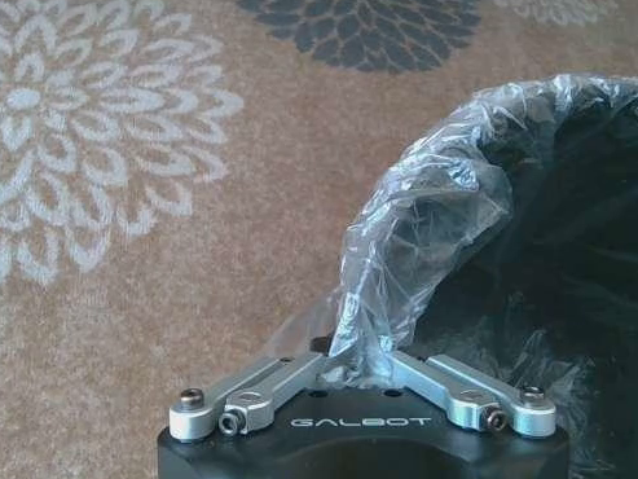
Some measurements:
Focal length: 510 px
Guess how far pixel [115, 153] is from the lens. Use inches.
About 20.4in.
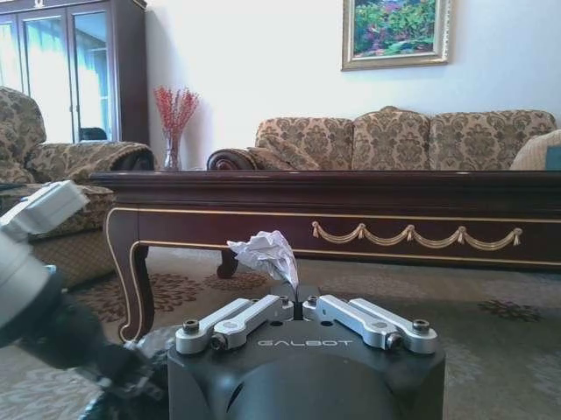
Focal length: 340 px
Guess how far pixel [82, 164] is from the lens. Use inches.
About 65.4in.
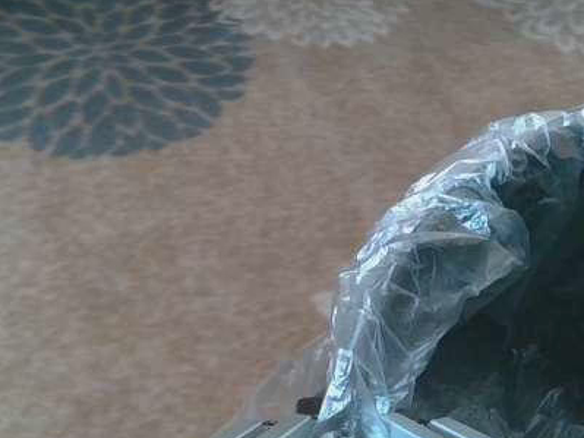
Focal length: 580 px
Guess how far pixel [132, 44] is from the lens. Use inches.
About 29.8in.
